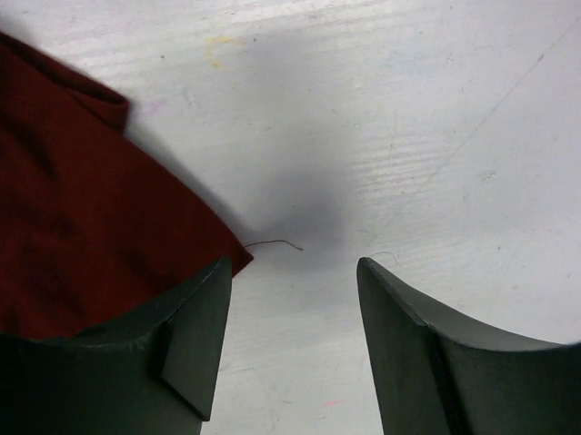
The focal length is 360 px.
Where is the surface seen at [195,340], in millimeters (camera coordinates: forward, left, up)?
(98, 26, -34)

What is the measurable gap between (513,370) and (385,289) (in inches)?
2.31

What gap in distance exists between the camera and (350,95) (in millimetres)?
143

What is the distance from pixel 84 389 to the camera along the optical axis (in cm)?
5.3

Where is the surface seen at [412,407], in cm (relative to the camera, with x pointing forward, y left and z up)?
(8.0, -2.8, -4.3)

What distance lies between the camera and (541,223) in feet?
0.551

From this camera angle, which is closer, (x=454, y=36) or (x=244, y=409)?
(x=454, y=36)

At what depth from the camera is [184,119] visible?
0.476 feet

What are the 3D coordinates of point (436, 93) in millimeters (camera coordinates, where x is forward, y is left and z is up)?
(143, -59, 50)

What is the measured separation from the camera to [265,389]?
20.6cm

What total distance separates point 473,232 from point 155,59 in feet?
0.518

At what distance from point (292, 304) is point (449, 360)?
127 millimetres

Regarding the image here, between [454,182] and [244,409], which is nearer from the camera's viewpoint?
[454,182]

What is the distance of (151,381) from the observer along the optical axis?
0.069 meters

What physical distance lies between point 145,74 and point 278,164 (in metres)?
0.062

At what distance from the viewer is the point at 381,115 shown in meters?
0.146

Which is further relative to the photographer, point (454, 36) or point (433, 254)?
point (433, 254)

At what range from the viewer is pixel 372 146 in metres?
0.151

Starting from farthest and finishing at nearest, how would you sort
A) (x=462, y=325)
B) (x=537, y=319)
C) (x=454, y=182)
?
(x=537, y=319)
(x=454, y=182)
(x=462, y=325)

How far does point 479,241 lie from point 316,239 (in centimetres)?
8.0

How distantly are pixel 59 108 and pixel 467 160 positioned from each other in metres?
0.167

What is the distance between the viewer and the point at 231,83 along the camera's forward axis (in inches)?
5.52

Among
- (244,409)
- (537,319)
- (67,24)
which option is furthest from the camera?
(244,409)
